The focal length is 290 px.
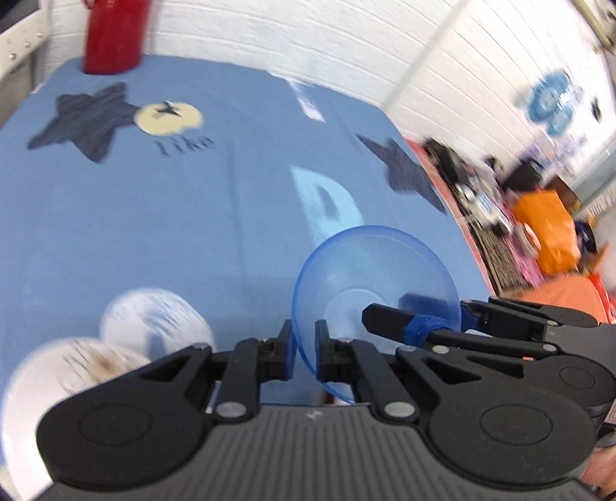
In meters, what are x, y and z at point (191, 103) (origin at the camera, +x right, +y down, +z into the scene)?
(-0.213, -0.257, 0.399)

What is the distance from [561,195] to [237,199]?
1.930 meters

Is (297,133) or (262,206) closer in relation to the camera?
(262,206)

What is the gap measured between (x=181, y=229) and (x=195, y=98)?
289mm

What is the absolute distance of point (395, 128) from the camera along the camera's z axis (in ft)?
2.331

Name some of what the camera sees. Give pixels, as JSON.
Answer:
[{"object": "red jug", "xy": [114, 37]}]

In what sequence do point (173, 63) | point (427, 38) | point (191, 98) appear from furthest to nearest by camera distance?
point (427, 38) → point (173, 63) → point (191, 98)

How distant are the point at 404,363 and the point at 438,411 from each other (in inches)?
1.22

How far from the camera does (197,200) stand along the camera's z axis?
0.304 meters

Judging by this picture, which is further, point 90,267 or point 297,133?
point 297,133

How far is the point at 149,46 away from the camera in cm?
43.0

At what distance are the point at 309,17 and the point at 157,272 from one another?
0.628 meters

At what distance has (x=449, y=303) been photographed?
0.586 ft

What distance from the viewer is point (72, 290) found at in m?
0.187

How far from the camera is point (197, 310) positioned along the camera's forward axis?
241 mm

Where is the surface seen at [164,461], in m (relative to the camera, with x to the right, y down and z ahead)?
(-0.029, 0.039, 0.039)

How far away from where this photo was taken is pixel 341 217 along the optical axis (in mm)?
398

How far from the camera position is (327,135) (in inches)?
20.22
